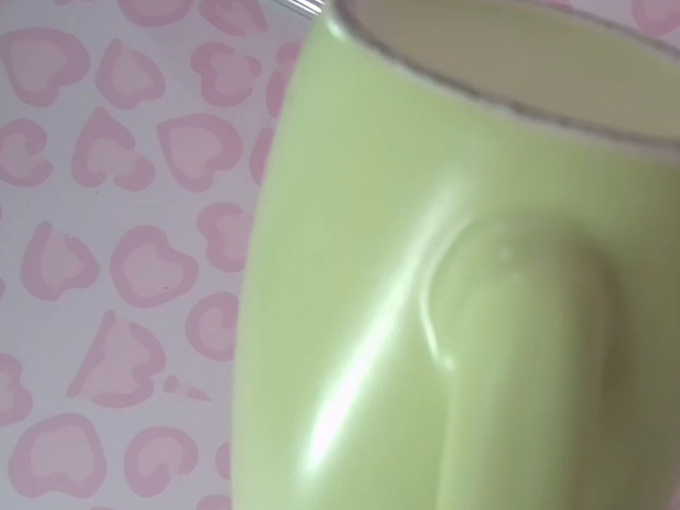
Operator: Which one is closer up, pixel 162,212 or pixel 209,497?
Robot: pixel 209,497
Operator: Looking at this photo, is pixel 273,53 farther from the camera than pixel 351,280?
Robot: Yep
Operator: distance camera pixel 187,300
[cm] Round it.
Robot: 57
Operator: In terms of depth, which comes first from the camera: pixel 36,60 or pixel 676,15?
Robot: pixel 676,15
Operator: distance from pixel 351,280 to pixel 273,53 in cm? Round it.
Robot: 61
